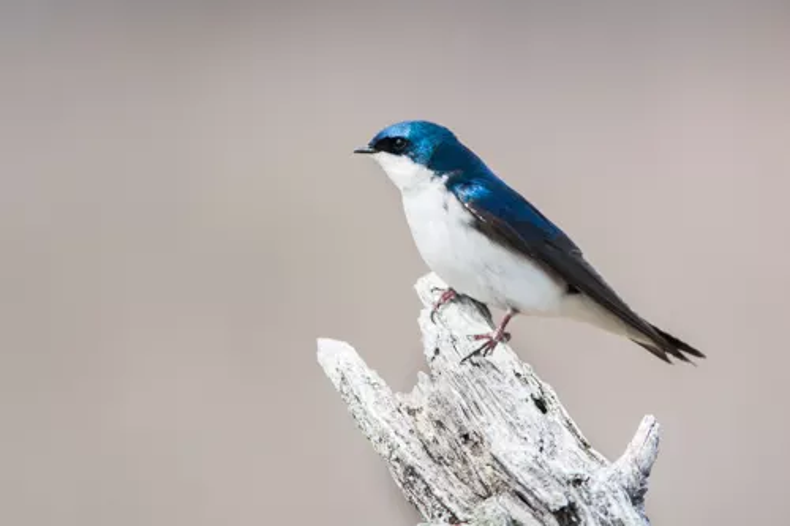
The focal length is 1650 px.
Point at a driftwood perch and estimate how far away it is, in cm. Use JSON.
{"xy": [489, 433], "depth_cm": 50.2}
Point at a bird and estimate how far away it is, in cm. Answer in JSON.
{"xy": [500, 244], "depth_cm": 55.9}
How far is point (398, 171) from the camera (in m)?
0.568
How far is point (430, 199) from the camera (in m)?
0.566
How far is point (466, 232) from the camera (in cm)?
55.7
